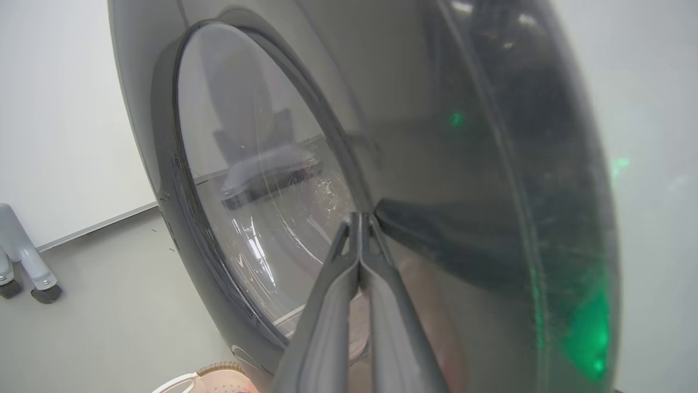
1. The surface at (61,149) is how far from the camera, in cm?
75.0cm
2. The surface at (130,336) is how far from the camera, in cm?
61.8cm
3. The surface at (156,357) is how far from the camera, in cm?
57.5cm
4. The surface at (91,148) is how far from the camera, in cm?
80.5cm
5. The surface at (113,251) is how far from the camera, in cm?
89.1cm
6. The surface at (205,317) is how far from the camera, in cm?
66.9cm
